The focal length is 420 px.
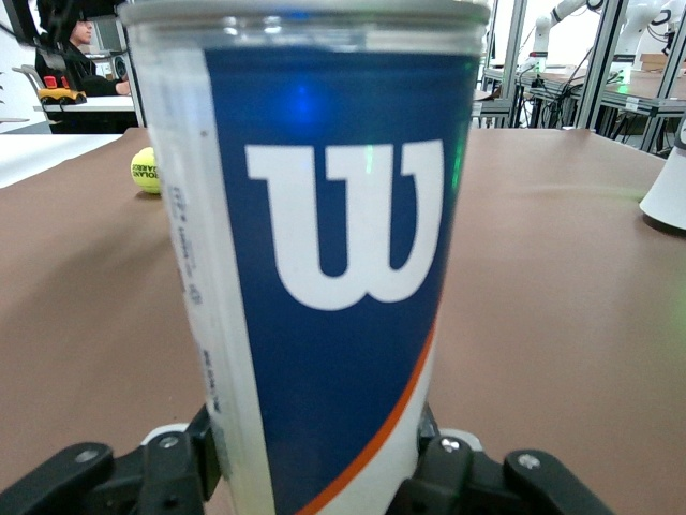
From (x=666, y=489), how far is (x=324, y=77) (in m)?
0.267

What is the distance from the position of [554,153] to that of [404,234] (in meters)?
0.894

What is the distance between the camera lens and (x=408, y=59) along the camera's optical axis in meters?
0.068

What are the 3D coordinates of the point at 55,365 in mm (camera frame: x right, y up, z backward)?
(-209, -74, -296)

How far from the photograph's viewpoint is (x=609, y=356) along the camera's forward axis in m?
0.303

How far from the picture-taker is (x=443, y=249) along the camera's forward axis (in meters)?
0.089

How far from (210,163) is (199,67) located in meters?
0.015

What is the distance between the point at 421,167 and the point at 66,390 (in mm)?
300

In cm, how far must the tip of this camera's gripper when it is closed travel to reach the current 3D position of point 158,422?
14.0

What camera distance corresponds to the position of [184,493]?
0.086 m

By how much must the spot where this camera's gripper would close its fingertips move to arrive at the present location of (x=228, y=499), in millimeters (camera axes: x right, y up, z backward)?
(-50, -59, -46)

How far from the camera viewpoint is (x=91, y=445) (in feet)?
0.364

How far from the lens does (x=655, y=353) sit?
305 mm

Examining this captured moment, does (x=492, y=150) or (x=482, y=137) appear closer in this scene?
(x=492, y=150)

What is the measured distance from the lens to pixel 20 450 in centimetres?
23.4

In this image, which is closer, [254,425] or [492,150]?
[254,425]

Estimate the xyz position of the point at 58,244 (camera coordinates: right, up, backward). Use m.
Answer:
(-0.333, 0.021, -0.476)

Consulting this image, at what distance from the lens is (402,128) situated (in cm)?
7.2

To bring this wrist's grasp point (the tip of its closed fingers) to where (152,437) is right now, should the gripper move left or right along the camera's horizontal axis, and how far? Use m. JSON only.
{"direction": "left", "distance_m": 0.043}

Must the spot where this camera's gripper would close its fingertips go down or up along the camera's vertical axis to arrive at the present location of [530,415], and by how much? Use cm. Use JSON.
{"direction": "down", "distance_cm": 3.3}

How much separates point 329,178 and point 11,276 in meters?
0.474

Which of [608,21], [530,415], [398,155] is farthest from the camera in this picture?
[608,21]

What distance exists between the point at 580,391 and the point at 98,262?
1.494 feet

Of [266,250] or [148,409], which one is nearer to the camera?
[266,250]

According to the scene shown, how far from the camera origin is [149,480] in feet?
0.304

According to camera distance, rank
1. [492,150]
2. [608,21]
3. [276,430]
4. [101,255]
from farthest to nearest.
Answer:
1. [608,21]
2. [492,150]
3. [101,255]
4. [276,430]

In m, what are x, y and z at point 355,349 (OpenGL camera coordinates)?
(0.002, -0.018, -0.088)
